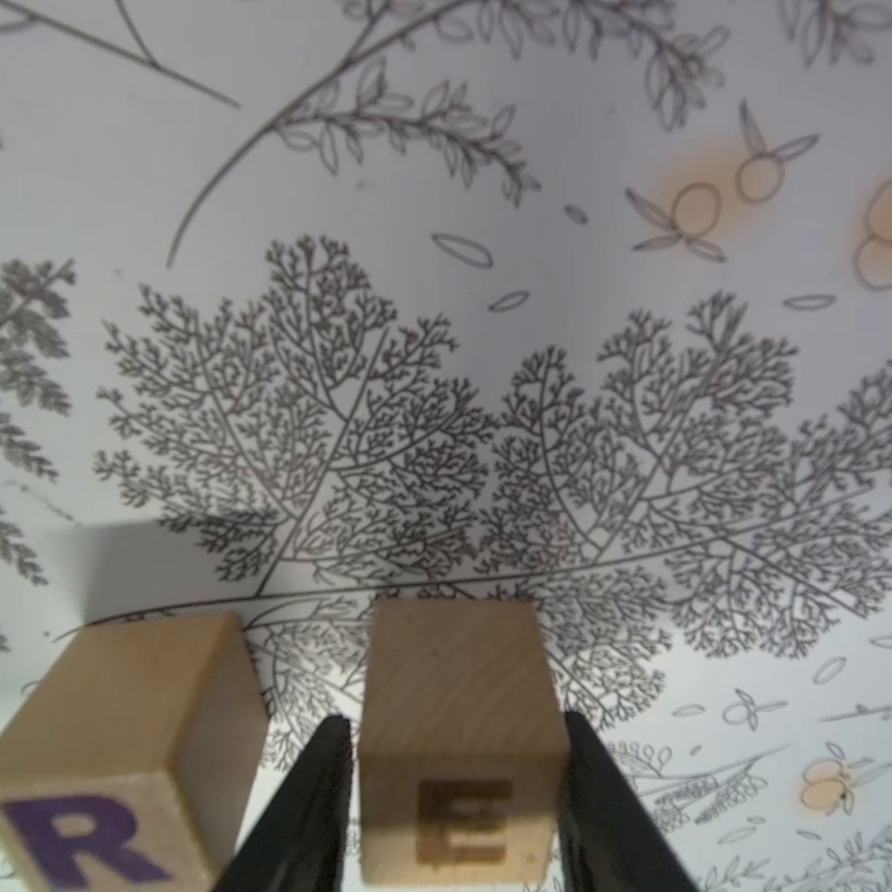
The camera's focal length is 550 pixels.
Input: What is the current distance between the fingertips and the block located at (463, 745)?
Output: 2.1 cm
